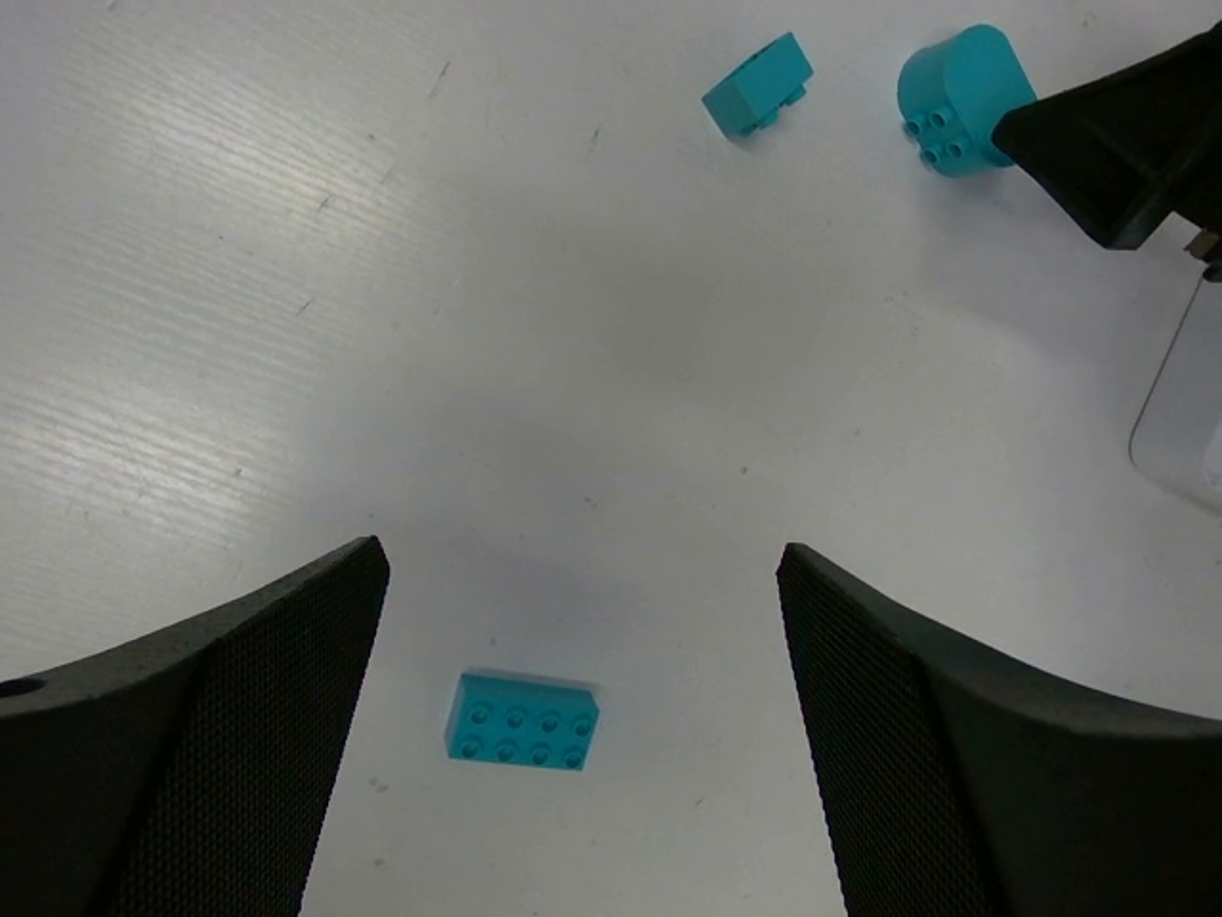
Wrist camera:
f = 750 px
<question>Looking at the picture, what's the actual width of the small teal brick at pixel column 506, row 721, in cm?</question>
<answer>The estimated width of the small teal brick at pixel column 506, row 721 is 3.5 centimeters.</answer>
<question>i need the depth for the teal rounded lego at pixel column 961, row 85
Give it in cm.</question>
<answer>The teal rounded lego at pixel column 961, row 85 has a depth from the camera of 31.4 centimeters.</answer>
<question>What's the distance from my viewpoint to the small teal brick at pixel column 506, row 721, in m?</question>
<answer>The z-distance from the camera to the small teal brick at pixel column 506, row 721 is 0.324 meters.</answer>
